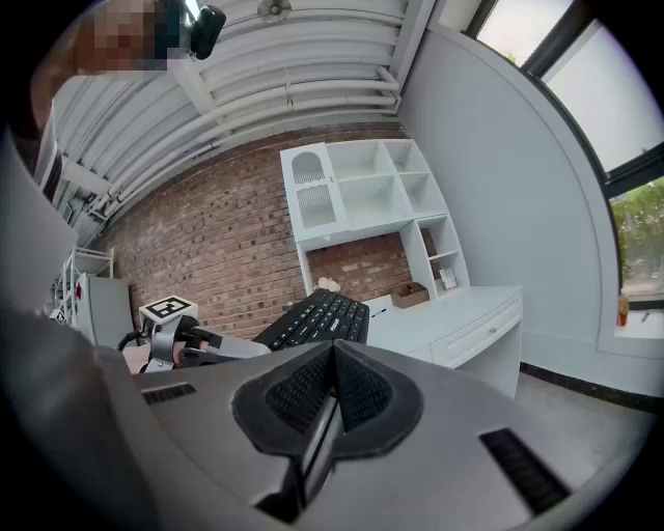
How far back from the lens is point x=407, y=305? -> 88.5 centimetres
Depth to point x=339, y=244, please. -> 117.2 centimetres
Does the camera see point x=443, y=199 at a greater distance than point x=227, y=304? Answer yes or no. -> No
